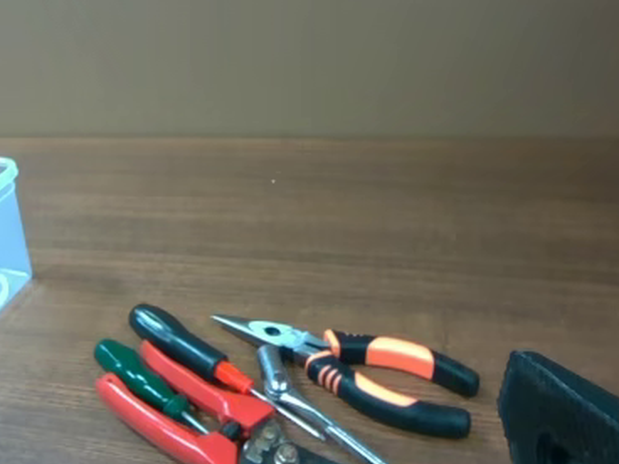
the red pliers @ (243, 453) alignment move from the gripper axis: 0.3 cm to the right, 16.9 cm down
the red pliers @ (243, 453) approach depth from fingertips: 11.8 cm
